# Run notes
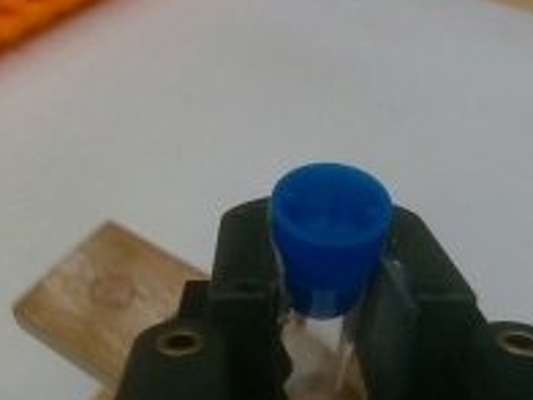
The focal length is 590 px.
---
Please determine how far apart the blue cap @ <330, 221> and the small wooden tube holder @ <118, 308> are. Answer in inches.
2.9
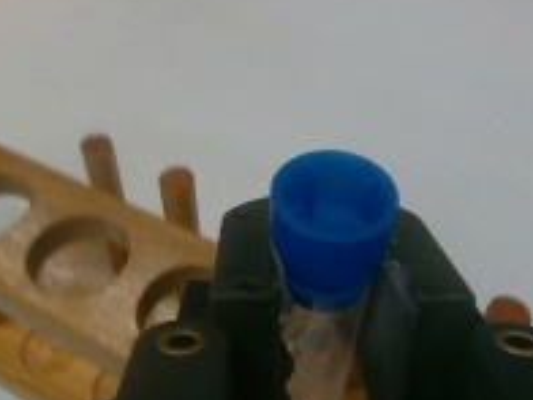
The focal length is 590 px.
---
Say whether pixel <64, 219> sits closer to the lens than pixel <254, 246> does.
No.
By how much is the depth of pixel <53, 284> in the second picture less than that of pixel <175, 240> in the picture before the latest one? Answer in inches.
5.4
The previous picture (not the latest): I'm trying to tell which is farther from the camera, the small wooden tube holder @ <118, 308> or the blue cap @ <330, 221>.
small wooden tube holder
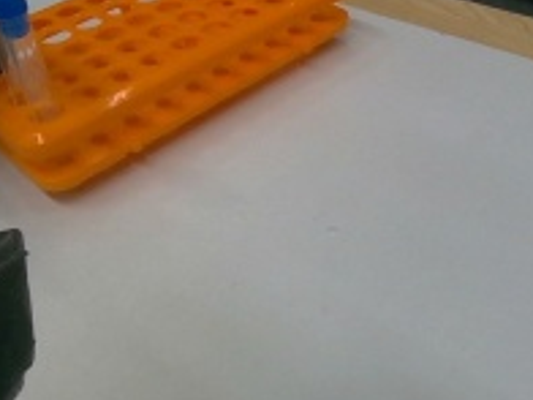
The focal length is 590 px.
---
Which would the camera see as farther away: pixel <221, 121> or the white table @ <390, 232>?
pixel <221, 121>
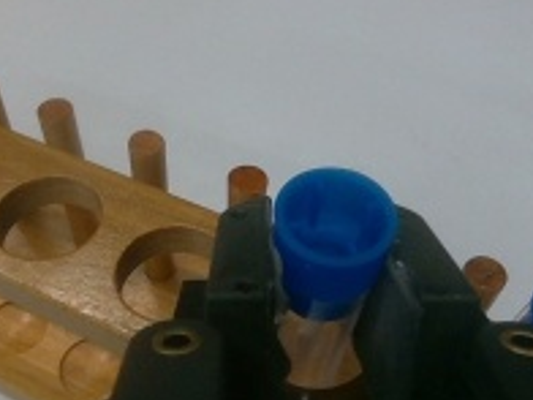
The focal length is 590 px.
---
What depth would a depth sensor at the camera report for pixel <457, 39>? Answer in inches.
13.0
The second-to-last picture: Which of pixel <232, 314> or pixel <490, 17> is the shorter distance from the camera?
pixel <232, 314>
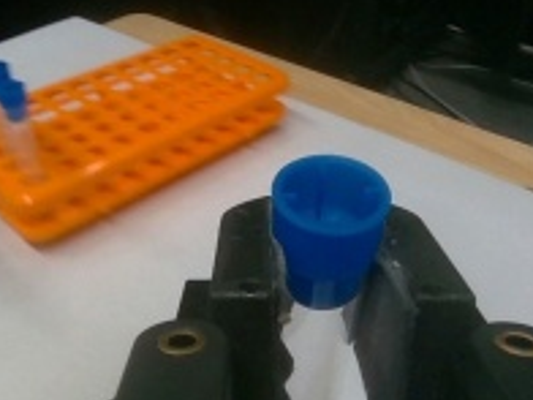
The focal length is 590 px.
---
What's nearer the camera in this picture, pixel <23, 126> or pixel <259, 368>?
pixel <259, 368>
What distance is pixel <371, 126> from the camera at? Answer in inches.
21.6
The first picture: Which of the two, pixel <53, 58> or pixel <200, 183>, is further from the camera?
pixel <53, 58>
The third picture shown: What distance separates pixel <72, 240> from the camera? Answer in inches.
11.5
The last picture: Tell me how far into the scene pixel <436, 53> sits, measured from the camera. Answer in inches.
83.9
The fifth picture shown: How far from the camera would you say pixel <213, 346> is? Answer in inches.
2.7
